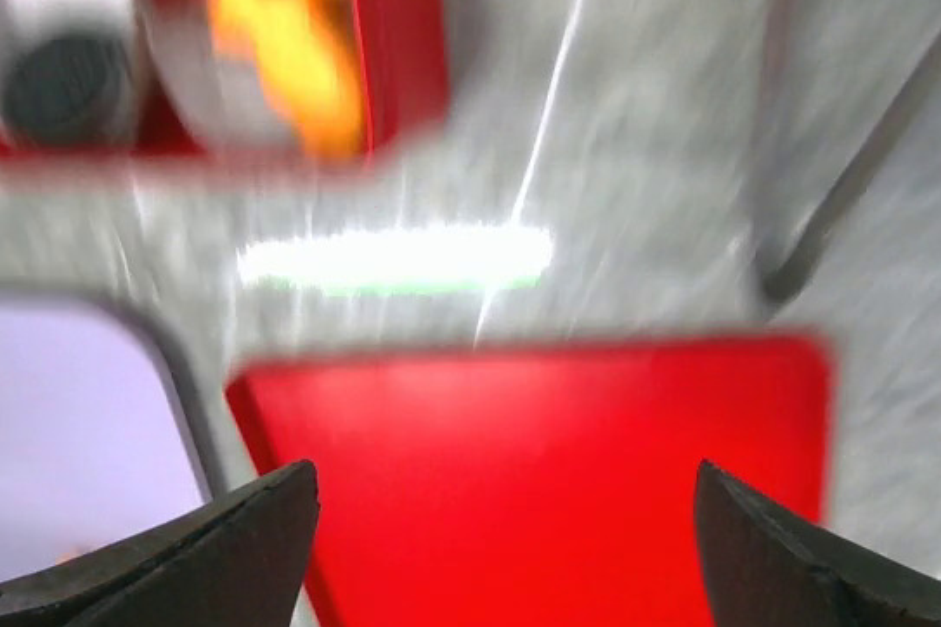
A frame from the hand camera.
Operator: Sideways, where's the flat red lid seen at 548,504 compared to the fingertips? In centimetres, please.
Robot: right: 1.5 centimetres
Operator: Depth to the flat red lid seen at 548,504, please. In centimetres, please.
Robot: 30.7 centimetres
